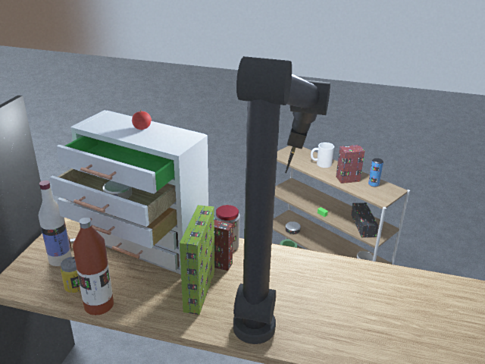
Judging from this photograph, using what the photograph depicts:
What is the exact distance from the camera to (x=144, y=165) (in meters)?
1.546

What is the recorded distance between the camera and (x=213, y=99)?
525.3cm

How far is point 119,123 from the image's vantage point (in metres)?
1.611

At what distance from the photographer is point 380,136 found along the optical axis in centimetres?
454.5

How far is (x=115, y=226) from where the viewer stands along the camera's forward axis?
1.497 metres

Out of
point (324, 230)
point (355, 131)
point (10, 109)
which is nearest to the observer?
point (10, 109)

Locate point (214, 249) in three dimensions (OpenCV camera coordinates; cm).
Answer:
(-9.1, 21.6, 161.6)

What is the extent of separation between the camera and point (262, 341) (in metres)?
1.406

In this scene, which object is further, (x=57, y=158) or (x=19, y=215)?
(x=57, y=158)

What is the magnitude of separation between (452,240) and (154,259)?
2.249m

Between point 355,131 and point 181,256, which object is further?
point 355,131

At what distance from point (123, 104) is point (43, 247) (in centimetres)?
351.6

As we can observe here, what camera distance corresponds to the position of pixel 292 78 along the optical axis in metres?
1.164

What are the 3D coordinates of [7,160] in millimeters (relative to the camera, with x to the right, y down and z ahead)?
(-822, -75, 1755)

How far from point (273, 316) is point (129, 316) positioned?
42.7 centimetres

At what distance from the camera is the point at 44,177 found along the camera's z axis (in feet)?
12.460

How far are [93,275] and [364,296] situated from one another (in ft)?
2.725
